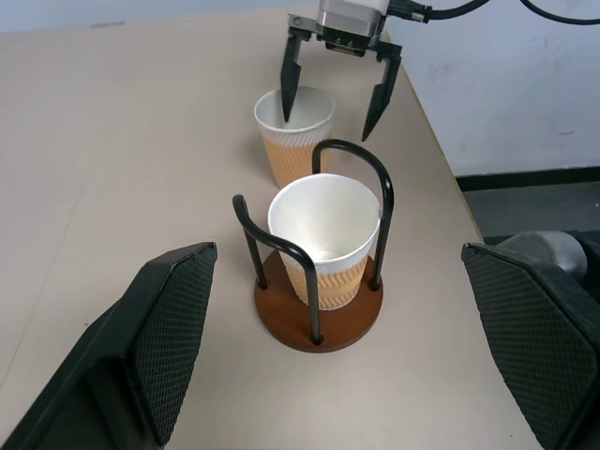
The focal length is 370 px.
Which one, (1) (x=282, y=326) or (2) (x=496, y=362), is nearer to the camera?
(2) (x=496, y=362)

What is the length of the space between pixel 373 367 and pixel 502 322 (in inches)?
8.03

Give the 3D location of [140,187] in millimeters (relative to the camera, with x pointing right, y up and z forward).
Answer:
(-172, 43, 397)

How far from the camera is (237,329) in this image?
0.29 meters

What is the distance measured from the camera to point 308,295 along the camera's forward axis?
22.2cm

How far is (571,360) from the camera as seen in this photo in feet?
0.21

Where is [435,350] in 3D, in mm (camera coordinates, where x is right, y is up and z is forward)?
(101, -92, 274)

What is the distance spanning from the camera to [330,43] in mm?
300

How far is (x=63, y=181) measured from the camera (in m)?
0.41

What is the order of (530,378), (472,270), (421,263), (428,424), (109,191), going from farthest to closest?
(109,191)
(421,263)
(428,424)
(472,270)
(530,378)

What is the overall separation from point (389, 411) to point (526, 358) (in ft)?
0.67

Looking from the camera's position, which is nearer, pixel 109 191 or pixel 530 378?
pixel 530 378

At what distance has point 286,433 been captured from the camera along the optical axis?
249 mm

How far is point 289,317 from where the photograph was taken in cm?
29.1

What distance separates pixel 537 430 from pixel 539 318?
2.3cm

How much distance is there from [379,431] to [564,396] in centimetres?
21.2

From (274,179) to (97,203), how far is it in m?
0.19

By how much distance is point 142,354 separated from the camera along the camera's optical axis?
6.3cm

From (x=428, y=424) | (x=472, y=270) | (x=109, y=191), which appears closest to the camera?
(x=472, y=270)

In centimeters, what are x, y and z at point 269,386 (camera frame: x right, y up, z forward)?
(-2.2, -11.6, 26.7)

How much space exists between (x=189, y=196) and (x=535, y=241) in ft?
1.30

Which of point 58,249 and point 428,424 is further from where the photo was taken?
point 58,249

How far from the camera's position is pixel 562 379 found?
0.213ft
